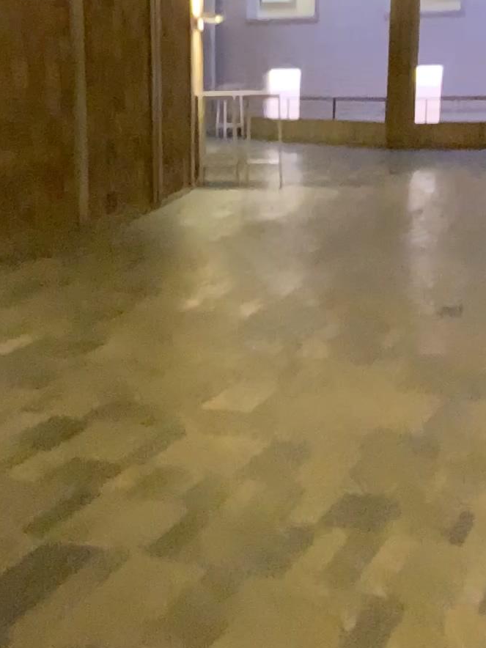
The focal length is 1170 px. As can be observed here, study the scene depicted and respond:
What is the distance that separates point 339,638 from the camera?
305 centimetres

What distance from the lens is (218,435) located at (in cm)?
471

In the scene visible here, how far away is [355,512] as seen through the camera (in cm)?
393

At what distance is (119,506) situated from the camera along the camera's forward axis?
13.0 ft

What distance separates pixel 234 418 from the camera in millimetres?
4923

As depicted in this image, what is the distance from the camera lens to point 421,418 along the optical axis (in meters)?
4.93
